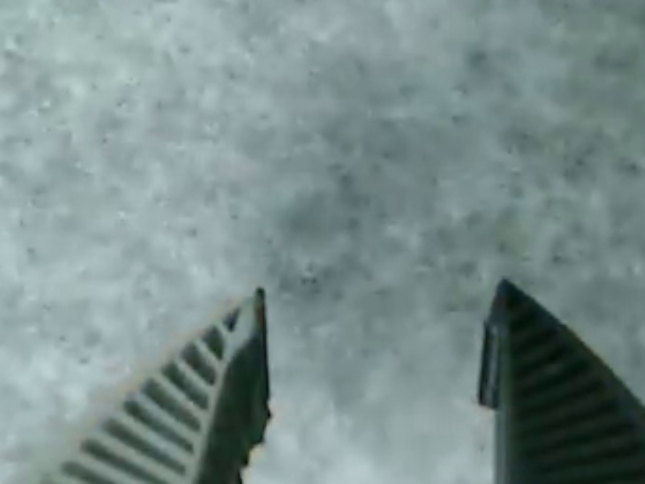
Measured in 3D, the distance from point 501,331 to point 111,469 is 5.4 centimetres.
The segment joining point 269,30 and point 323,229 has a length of 3.3 centimetres.
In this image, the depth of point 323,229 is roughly 14.0 centimetres.
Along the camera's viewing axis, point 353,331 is 14.4 centimetres out.
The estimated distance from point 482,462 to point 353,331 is 3.3 centimetres.
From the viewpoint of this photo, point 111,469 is 9.2 centimetres away.
